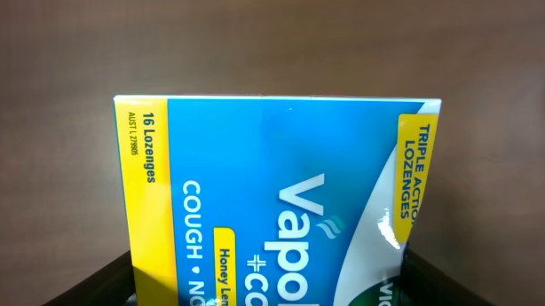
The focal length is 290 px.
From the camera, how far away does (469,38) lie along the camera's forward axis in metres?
0.23

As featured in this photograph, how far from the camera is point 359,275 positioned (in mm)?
76

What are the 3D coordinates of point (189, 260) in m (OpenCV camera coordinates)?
(-0.021, 0.027, 0.073)

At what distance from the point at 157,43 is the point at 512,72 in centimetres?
28.0

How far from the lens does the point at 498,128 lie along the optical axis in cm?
22.0

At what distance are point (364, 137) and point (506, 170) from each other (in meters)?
0.21

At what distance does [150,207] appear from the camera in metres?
0.07

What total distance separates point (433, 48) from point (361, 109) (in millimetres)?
203

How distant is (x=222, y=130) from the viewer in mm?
67

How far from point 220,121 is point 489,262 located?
0.792ft

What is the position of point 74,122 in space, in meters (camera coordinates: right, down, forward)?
(-0.153, -0.023, 0.220)

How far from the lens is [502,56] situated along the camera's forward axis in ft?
0.74

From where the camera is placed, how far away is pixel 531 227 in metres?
0.21

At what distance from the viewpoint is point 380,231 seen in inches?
2.92

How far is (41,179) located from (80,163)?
0.104 feet

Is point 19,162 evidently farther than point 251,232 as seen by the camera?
Yes

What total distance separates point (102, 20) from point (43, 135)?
0.330ft

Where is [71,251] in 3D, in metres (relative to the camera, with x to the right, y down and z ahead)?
(-0.149, 0.073, 0.212)

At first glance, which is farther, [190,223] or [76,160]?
[76,160]

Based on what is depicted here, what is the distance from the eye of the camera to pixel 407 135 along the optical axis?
0.230 ft

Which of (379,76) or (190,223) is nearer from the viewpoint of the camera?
(190,223)
